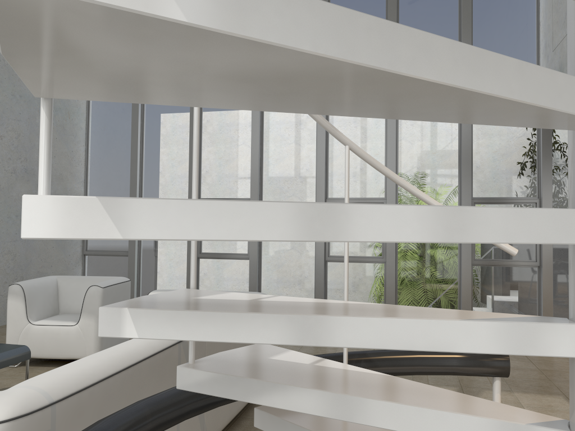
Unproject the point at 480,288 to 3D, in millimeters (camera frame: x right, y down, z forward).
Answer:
(2404, 904, 6187)

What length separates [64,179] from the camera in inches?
277

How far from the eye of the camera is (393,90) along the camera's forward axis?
65cm

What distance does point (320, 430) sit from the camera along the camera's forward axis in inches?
55.1

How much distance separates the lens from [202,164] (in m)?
7.09

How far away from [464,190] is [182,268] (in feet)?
13.0

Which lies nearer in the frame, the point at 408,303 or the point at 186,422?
the point at 186,422

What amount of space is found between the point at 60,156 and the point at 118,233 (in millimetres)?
6972

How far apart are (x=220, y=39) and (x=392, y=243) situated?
6045 millimetres

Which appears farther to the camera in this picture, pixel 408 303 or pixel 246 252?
pixel 246 252

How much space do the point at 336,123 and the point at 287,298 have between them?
5732 millimetres

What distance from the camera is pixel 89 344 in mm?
4096

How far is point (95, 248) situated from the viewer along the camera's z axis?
24.4ft

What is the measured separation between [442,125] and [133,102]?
6.14 meters

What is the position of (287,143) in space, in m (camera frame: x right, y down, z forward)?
(0.00, -0.98, 6.82)

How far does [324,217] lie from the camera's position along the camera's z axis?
0.75 metres

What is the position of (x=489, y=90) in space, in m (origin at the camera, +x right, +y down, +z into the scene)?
(0.27, -0.17, 0.66)

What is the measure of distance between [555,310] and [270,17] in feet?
21.4

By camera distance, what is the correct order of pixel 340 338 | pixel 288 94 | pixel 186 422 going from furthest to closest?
pixel 186 422, pixel 340 338, pixel 288 94

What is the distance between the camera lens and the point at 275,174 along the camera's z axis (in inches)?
269

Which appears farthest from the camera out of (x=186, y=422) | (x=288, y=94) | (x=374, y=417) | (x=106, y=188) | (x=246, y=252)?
(x=106, y=188)

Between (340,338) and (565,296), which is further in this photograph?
(565,296)

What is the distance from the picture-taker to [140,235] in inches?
27.4
